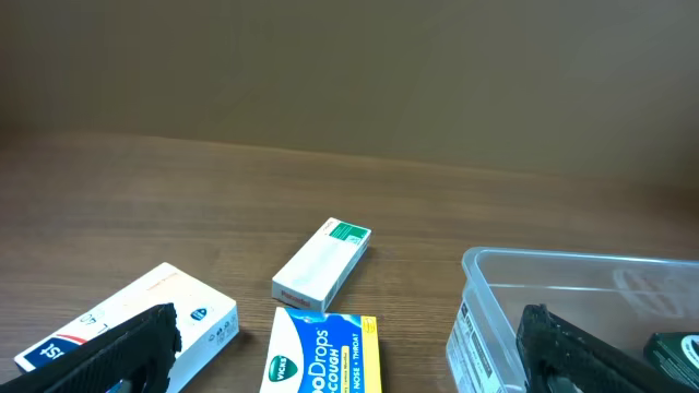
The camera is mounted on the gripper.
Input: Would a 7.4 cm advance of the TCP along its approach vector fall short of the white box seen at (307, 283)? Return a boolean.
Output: True
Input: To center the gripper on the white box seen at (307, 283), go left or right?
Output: Left
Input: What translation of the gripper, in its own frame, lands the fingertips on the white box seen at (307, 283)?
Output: 3.7 cm to the left; 12.9 cm down; 17.1 cm forward
